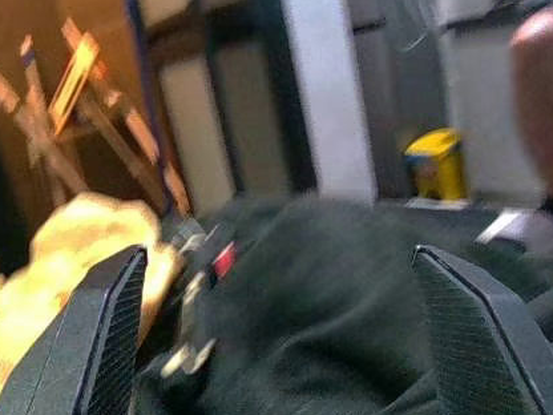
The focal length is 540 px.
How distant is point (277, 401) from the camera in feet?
0.488

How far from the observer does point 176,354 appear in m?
0.161

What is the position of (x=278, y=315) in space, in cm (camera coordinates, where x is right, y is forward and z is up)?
(0.0, 17.2, -3.4)

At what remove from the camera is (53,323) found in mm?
80

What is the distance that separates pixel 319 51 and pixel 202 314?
40.81 inches

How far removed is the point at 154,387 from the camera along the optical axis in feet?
0.504

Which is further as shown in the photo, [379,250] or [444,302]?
[379,250]

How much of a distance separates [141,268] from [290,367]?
7.1 centimetres

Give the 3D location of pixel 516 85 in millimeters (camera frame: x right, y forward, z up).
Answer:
(433, 1012, 223)

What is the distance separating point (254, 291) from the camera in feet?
0.582

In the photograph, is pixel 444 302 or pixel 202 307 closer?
pixel 444 302

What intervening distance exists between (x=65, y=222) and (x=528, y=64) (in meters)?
0.945

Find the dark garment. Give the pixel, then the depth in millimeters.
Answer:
[359, 318], 164 millimeters

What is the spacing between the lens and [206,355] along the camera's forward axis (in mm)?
159

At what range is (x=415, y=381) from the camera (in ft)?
0.490

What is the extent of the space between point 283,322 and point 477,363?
0.087 metres

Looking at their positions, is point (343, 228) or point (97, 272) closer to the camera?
point (97, 272)

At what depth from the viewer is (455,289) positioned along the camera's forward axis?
0.100 meters
